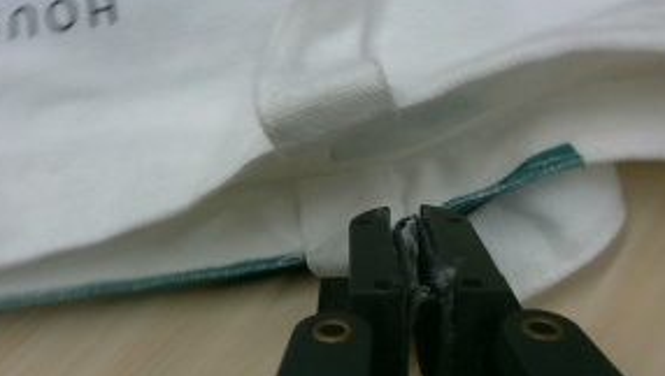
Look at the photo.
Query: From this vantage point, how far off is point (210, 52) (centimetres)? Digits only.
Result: 18.3
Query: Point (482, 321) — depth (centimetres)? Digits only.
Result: 7.6
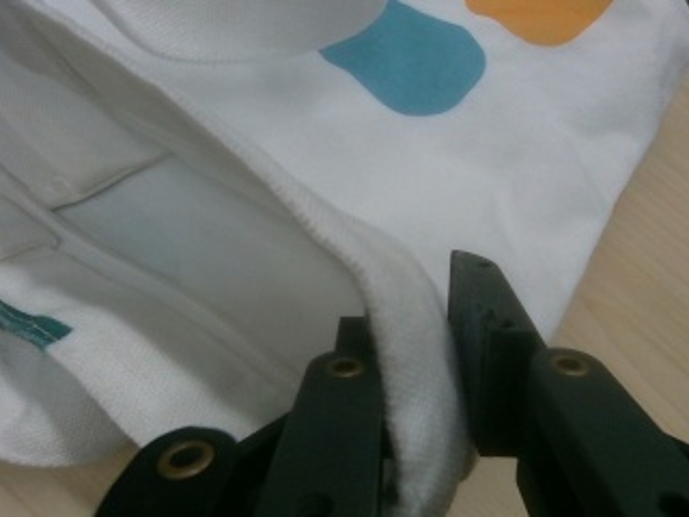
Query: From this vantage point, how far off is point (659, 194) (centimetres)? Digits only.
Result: 23.1
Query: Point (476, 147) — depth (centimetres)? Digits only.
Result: 18.1
